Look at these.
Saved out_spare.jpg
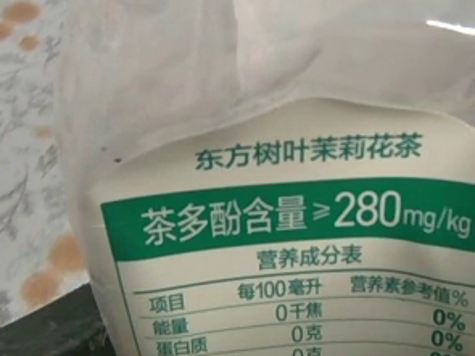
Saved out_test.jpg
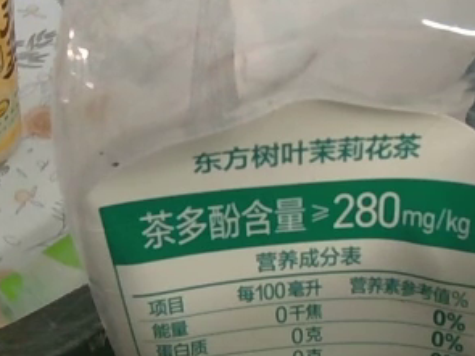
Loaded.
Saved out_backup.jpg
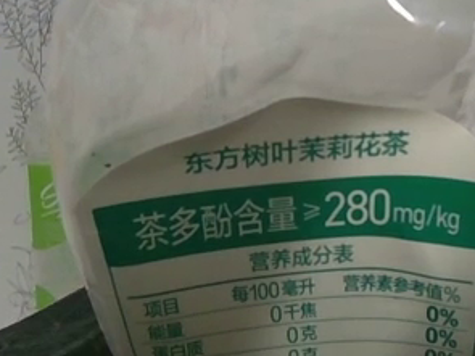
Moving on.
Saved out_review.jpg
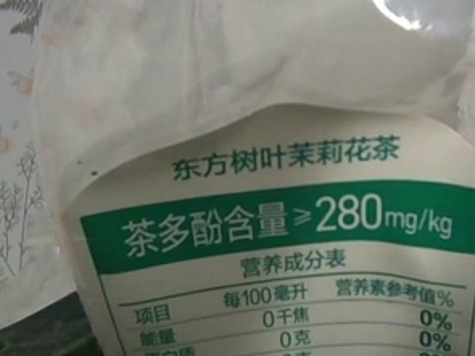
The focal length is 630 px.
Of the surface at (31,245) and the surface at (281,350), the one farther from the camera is the surface at (31,245).
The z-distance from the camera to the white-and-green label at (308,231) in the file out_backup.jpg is 6 centimeters.
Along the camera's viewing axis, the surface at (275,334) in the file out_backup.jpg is 7 centimeters out.
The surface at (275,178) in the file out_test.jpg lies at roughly 7 centimeters from the camera.
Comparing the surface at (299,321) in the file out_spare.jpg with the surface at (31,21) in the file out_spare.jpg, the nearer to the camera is the surface at (299,321) in the file out_spare.jpg.
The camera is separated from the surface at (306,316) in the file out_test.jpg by 7 centimeters.
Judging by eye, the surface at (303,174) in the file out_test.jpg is 7 centimeters from the camera.
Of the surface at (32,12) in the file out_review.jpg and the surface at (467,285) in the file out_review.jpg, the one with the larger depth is the surface at (32,12) in the file out_review.jpg.
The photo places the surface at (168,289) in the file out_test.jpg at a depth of 7 centimeters.
